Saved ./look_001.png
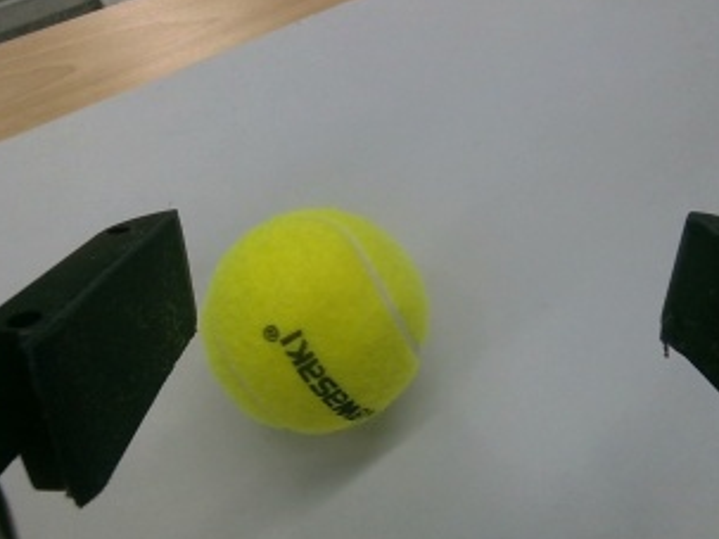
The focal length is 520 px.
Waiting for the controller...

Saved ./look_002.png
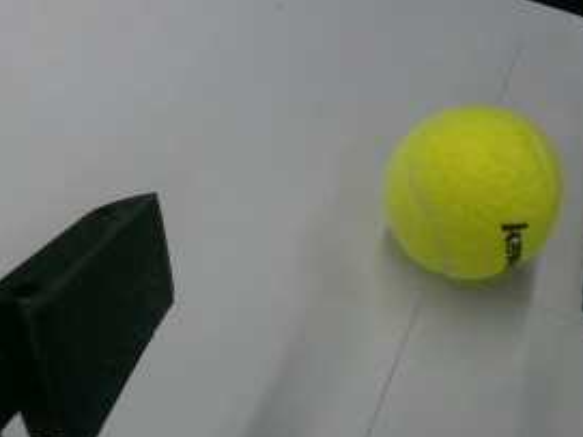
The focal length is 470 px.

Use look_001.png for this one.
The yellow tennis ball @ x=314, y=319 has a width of 0.062 metres.
